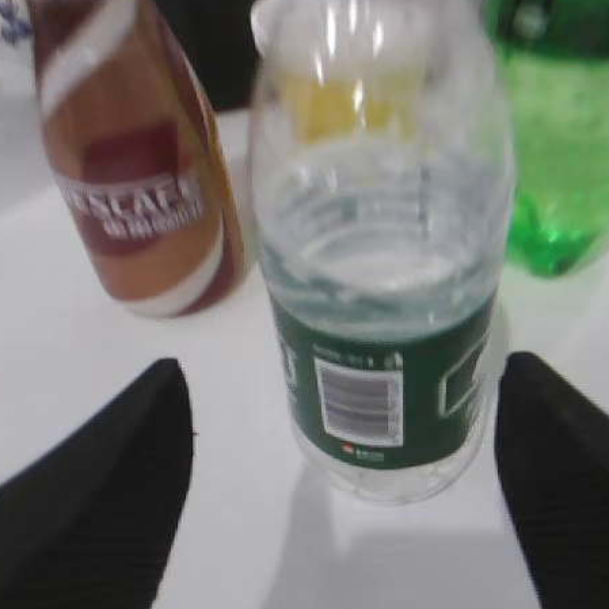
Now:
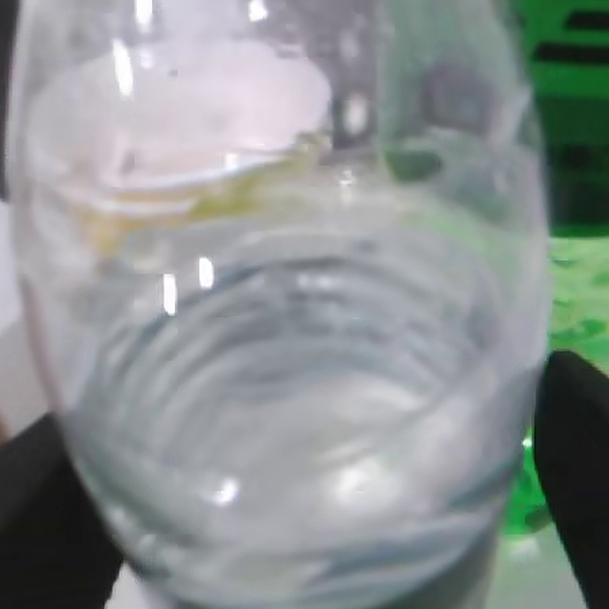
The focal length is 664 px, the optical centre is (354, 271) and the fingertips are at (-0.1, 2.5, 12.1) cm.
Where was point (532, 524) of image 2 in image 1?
[559, 269]
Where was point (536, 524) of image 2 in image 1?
[561, 270]
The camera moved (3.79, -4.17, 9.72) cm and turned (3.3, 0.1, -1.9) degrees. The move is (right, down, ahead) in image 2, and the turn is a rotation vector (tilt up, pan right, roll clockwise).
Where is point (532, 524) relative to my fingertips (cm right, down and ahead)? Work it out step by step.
In image 1: (559, 269)
Lens distortion: small
Without the rotation = (559, 269) rotated by (-3.3, -0.1, 1.9) degrees = (557, 314)
Shift in y = 314 - 524 = -210 px
Pixels from centre = 314 - 271 = 43 px
Depth = (focal length × move down - pixels from centre × move ahead) / shift = (664 × (-4.17) - 43 × 9.72) / (-210) = (-2768.88 - 417.96) / (-210) = -3186.84 / (-210) = 15.2 cm
Right of the camera = (x - centre x) × depth / focal length = (532 - 354) × 15.2 / 664 = 4.1 cm
Down from the camera = (y - centre y) × depth / focal length = (524 - 271) × 15.2 / 664 = 5.8 cm
Offset = (right, down, depth) - fingertips = (4.1, 5.8, 15.2) - (-0.1, 2.5, 12.1) = (4.2, 3.3, 3.1) cm
Between the fingers? no
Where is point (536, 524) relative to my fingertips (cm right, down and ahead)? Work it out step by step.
In image 1: (561, 270)
Lens distortion: small
Without the rotation = (561, 270) rotated by (-3.3, -0.1, 1.9) degrees = (559, 315)
Shift in y = 315 - 524 = -209 px
Pixels from centre = 315 - 271 = 44 px
Depth = (focal length × move down - pixels from centre × move ahead) / shift = (664 × (-4.17) - 44 × 9.72) / (-209) = (-2768.88 - 427.68) / (-209) = -3196.56 / (-209) = 15.3 cm
Right of the camera = (x - centre x) × depth / focal length = (536 - 354) × 15.3 / 664 = 4.2 cm
Down from the camera = (y - centre y) × depth / focal length = (524 - 271) × 15.3 / 664 = 5.8 cm
Offset = (right, down, depth) - fingertips = (4.2, 5.8, 15.3) - (-0.1, 2.5, 12.1) = (4.3, 3.3, 3.2) cm
Between the fingers? no
